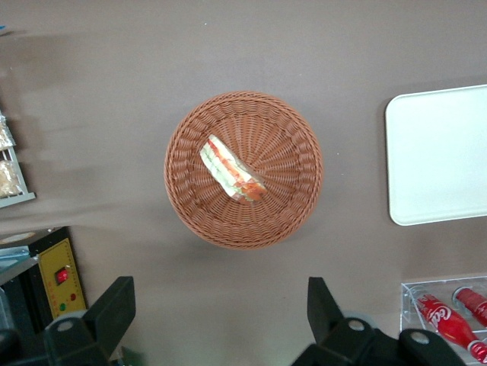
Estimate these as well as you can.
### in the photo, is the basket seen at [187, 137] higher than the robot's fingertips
Yes.

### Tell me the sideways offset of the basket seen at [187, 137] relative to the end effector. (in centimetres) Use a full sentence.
Taken left-right from the claw, the basket seen at [187, 137] is located 9 centimetres left.

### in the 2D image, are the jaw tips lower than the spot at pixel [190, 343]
No.

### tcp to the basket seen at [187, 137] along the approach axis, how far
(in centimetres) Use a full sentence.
Moving straight along its axis, the tool tip reaches the level of the basket seen at [187, 137] after 41 centimetres.

